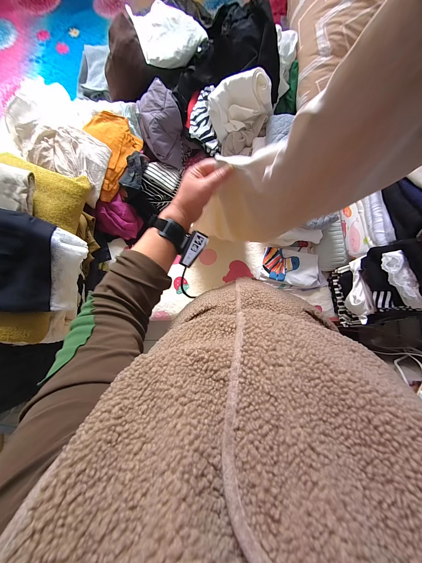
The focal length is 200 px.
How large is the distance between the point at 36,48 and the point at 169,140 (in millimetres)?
1007

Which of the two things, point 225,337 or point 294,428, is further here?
point 225,337

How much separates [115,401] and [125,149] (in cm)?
96.5

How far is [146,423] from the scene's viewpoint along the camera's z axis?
14.7 cm

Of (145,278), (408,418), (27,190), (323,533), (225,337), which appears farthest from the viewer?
(27,190)

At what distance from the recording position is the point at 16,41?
1.048 meters

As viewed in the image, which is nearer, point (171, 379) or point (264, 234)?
point (171, 379)

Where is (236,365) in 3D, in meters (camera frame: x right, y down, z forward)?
(0.021, 0.070, 0.163)

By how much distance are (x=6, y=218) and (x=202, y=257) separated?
639mm

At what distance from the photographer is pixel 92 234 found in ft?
2.706

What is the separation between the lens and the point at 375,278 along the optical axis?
0.723 m

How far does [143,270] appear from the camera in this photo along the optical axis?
0.308 metres

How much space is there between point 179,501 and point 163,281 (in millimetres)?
281

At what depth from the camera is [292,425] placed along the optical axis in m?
0.131

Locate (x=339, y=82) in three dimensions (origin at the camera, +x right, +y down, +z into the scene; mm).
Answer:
(143, -220, 218)

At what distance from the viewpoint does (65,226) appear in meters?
0.618

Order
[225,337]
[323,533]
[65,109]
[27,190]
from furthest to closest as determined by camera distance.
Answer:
[65,109] > [27,190] > [225,337] > [323,533]

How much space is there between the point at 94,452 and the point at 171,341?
0.360 feet

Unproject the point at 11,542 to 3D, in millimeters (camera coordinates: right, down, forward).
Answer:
(-98, 127, 96)

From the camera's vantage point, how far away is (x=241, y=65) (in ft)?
2.417

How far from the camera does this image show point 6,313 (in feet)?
1.721

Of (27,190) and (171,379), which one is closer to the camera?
(171,379)

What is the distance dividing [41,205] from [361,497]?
825 millimetres
